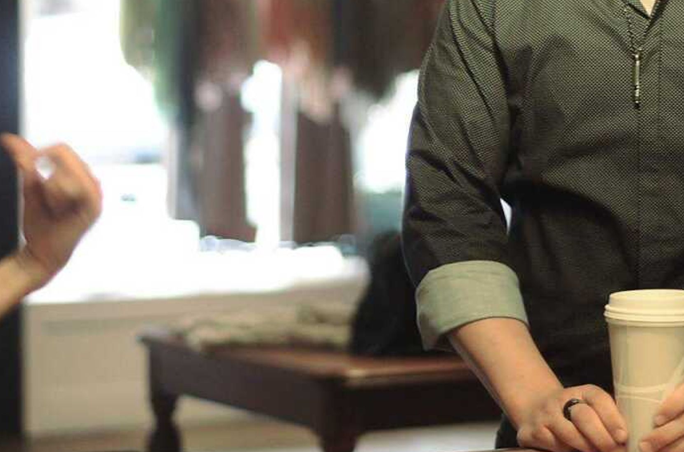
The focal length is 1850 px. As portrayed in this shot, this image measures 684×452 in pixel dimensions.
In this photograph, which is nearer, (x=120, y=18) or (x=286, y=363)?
(x=286, y=363)

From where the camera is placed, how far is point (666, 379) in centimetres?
203

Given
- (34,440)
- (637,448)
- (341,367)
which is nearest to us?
(637,448)

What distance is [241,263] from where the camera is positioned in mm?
8636

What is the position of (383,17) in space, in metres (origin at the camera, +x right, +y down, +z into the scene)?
(0.19, -0.96, 8.42)

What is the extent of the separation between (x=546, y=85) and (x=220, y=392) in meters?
3.03

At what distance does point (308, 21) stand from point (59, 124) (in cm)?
121

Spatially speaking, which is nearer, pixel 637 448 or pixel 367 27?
pixel 637 448

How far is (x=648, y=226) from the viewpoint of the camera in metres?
2.27

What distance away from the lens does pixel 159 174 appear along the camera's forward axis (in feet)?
27.2

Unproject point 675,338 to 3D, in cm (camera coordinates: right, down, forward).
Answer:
(36, 12, 203)

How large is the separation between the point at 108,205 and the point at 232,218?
1.88 feet

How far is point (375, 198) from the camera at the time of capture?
28.5ft

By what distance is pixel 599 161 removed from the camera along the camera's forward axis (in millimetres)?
2286

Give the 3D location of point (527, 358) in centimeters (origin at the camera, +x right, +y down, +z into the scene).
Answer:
(22, 16, 220)

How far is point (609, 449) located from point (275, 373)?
2907 millimetres

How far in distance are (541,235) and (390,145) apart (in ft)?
21.2

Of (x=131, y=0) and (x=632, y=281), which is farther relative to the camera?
(x=131, y=0)

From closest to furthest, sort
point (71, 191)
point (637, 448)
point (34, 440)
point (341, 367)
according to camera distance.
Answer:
point (71, 191)
point (637, 448)
point (341, 367)
point (34, 440)

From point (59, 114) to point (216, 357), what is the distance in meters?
3.29

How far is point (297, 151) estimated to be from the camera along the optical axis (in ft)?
27.4

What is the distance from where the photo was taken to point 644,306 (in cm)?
203

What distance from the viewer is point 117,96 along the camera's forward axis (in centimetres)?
827
